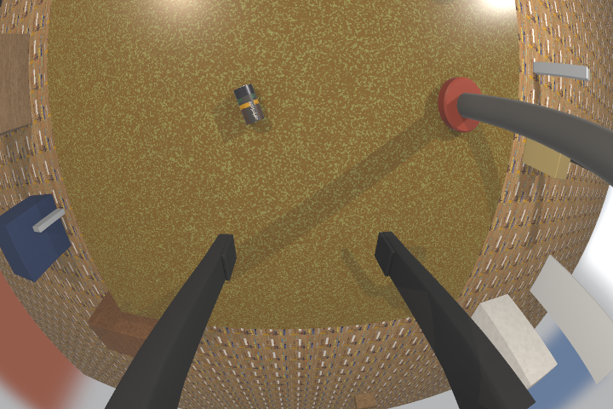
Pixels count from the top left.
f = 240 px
Q: The gripper should point straight at the battery. How far must it move in each in-plane direction? In centimetres, please. Count left and up as positive.
A: [+6.1, +8.3]
Q: Would moving the gripper 30 centimetres in its pointing direction leave it still before the battery? Write 1 for yes and 0 for no.
A: 0
Q: Looking at the gripper, is the spot at (258, 241) off to its left or its right?
A: left
Q: Say how the jaws should travel, in their own frame, to arrive at the spot at (419, 16). In centimetres, please. Count left and up and forward as positive.
A: [-18.3, +23.9, +21.3]
Q: Say whether the spot at (187, 207) is left of the gripper. Write 1 for yes and 0 for no.
A: 1
